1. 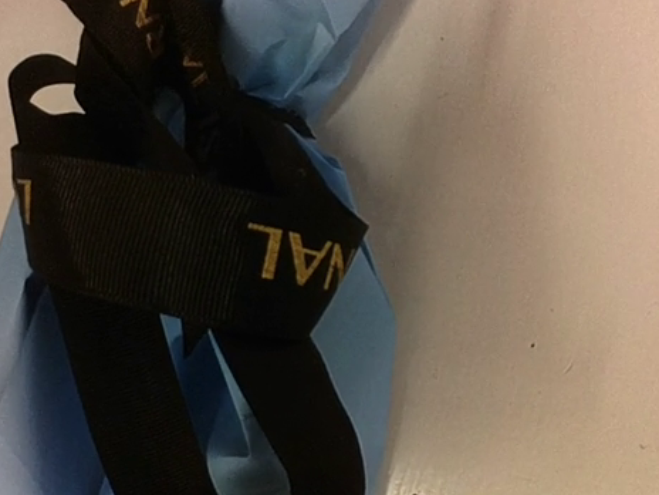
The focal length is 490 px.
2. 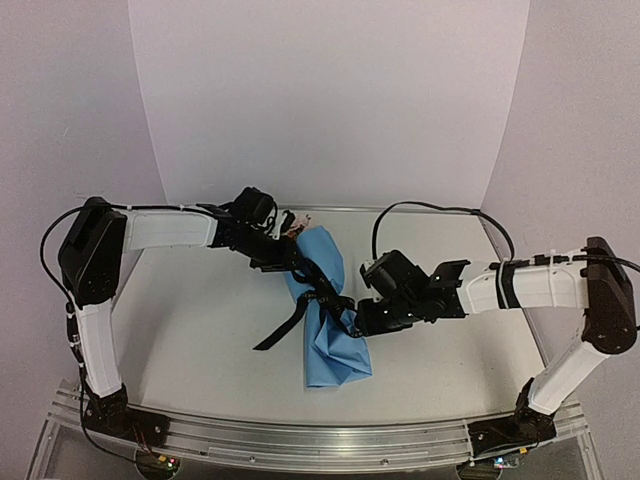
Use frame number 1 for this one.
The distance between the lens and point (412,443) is six inches.
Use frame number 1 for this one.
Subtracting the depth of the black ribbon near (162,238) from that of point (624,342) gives three inches.
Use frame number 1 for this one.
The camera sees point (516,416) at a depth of six inches.
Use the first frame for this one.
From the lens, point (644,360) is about six inches away.
